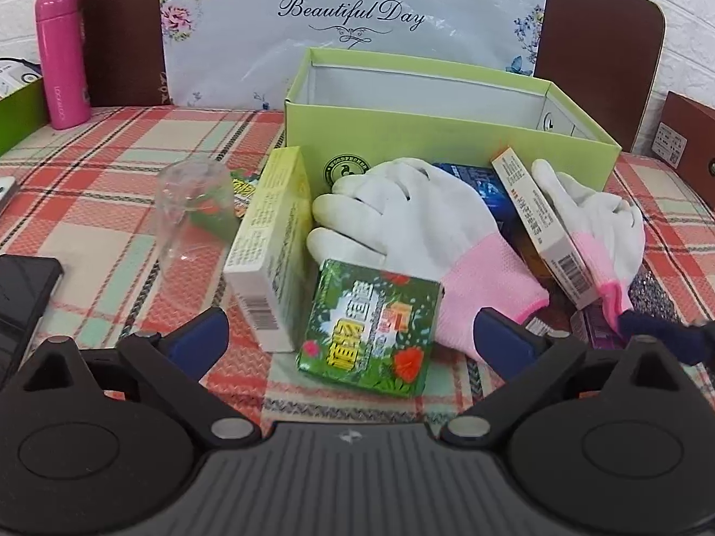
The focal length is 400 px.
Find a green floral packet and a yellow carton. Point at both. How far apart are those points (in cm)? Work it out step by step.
Green floral packet: at (370, 328), depth ≈ 19.3 cm
Yellow carton: at (271, 248), depth ≈ 19.5 cm
Difference across the image ≈ 6.3 cm
Depth difference = 19.5 - 19.3 = 0.2 cm
Straight-line distance = √(difference across the image² + depth difference²) = √(6.3² + 0.2²) = 6.3 cm
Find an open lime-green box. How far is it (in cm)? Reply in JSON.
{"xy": [440, 129], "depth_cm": 28.0}
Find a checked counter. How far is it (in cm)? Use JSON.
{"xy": [101, 183], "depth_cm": 32.7}
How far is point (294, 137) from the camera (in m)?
0.29
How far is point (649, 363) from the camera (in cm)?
7.1
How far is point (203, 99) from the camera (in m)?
0.50
